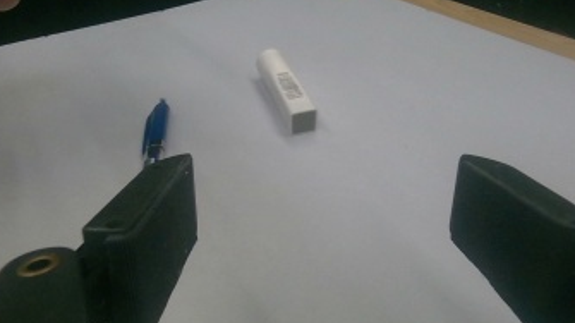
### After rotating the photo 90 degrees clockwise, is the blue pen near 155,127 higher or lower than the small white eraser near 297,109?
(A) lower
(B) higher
(B) higher

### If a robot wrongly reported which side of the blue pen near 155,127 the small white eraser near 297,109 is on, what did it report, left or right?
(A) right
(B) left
(B) left

